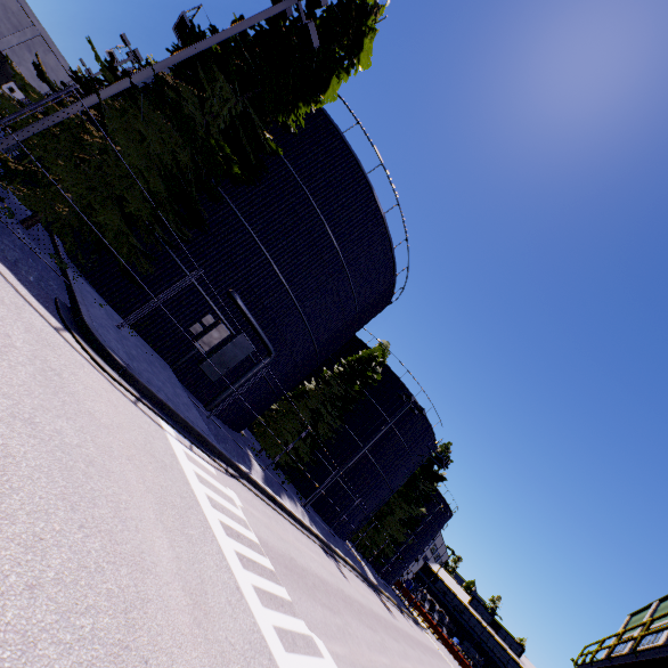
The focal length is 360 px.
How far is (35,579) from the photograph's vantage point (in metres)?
2.56

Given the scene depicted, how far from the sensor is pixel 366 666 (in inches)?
348

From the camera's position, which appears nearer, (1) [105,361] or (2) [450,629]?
(1) [105,361]

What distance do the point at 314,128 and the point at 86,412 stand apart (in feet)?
49.9

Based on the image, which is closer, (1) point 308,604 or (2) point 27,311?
(2) point 27,311

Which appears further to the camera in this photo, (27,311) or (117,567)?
(27,311)

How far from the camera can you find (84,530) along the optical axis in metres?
3.39

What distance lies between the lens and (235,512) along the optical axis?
8.49m

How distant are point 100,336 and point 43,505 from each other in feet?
18.5

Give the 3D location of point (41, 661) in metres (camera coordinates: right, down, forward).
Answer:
(-1.78, 1.98, 2.19)

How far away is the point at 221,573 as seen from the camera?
5376mm

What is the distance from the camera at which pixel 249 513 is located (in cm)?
960

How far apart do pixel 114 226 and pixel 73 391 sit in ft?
20.0

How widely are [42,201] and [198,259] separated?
17.4 ft

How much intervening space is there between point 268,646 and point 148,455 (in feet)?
11.2

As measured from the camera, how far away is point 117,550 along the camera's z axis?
11.9 feet

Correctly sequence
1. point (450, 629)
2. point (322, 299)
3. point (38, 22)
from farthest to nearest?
1. point (450, 629)
2. point (38, 22)
3. point (322, 299)

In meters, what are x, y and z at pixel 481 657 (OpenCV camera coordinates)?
(24.69, 54.26, 62.60)

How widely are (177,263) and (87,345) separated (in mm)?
7376

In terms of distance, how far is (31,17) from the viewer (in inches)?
1668

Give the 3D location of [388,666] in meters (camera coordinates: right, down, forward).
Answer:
(1.59, 9.92, 11.07)

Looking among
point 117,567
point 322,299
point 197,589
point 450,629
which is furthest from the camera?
point 450,629

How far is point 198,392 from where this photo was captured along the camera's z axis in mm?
15689
